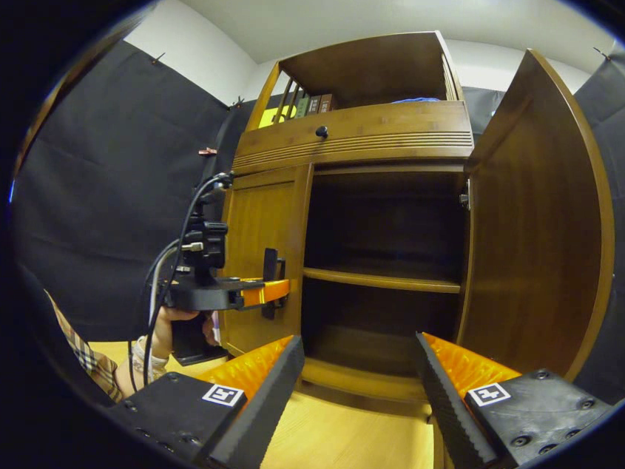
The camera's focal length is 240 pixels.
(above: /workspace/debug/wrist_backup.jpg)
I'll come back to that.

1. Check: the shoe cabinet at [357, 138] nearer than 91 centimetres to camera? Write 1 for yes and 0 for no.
1
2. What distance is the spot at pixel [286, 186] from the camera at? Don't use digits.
forty-seven centimetres
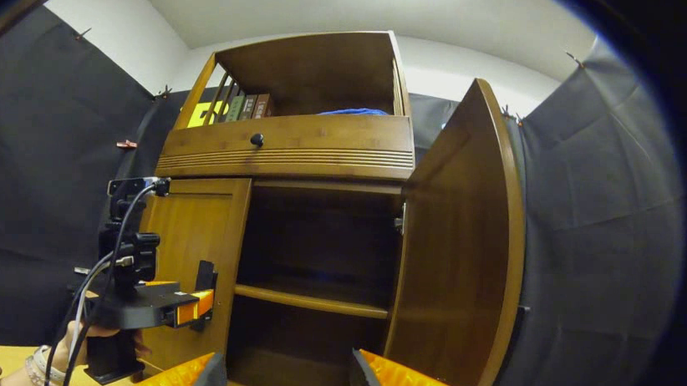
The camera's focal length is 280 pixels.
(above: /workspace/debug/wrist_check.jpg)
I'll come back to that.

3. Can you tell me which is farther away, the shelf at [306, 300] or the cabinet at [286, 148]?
the cabinet
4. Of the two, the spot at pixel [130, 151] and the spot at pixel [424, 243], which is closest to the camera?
the spot at pixel [424, 243]
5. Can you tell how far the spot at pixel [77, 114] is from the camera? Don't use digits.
sixty-seven centimetres
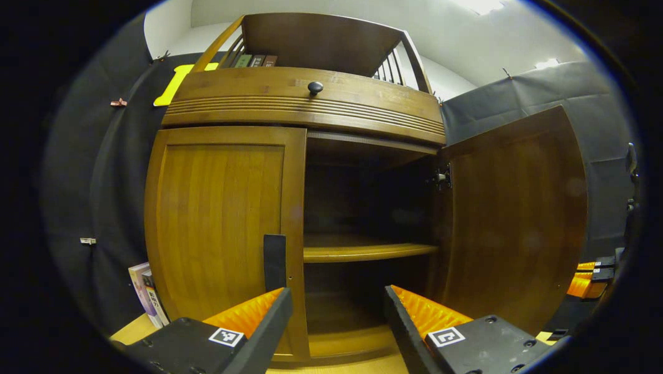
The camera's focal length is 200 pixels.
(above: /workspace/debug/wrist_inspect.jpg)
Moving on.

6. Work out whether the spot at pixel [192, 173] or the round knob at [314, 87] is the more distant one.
the round knob at [314, 87]
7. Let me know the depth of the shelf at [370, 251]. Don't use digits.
thirty-three centimetres
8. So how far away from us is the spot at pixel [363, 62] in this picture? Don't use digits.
seventy centimetres
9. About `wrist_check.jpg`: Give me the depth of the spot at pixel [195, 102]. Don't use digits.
sixty-eight centimetres
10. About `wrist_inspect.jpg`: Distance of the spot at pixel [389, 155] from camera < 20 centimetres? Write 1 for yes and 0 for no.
0
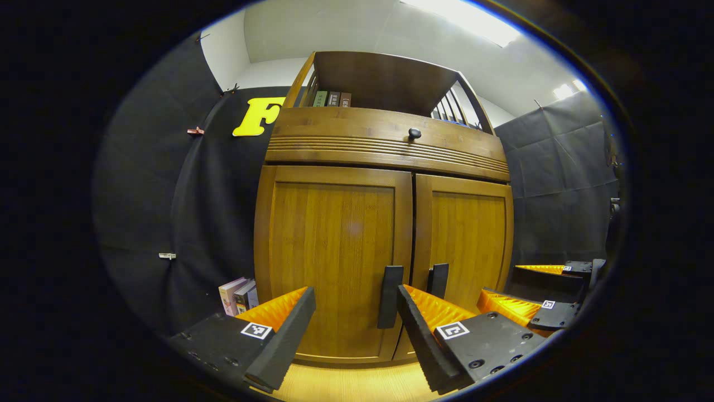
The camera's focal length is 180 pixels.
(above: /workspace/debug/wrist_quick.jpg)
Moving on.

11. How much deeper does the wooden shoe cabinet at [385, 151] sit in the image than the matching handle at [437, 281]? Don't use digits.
seven centimetres
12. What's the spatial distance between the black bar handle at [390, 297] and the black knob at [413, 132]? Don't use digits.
thirty-four centimetres
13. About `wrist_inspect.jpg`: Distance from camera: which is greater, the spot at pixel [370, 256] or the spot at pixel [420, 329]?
the spot at pixel [370, 256]
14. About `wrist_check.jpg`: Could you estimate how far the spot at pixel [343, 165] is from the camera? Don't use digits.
forty-six centimetres
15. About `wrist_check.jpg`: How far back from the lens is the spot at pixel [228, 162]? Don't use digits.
fifty centimetres
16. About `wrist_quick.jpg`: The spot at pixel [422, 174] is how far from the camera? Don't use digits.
thirty-two centimetres
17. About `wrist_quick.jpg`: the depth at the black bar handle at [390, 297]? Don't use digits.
twenty-five centimetres
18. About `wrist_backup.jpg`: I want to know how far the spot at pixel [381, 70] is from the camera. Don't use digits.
sixty-three centimetres
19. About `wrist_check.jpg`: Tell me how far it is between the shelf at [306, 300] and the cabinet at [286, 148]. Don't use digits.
thirty-one centimetres
